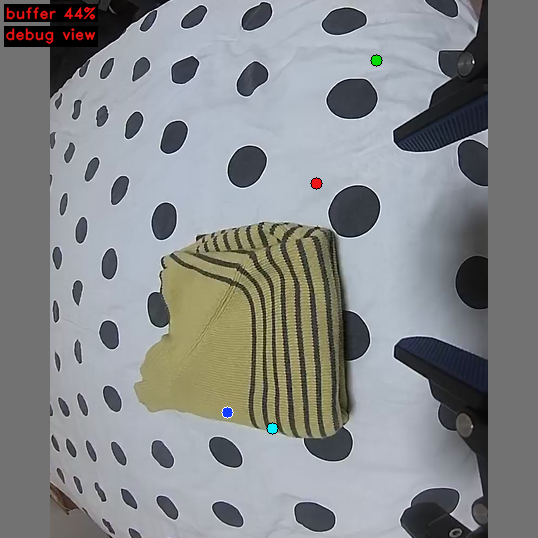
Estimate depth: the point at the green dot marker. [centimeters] 34.1 cm.
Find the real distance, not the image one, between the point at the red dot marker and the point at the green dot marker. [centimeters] 18.2 cm.
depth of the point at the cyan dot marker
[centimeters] 34.0 cm.
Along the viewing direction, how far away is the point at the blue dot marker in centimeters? 36.7 cm.
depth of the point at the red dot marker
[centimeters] 38.0 cm.
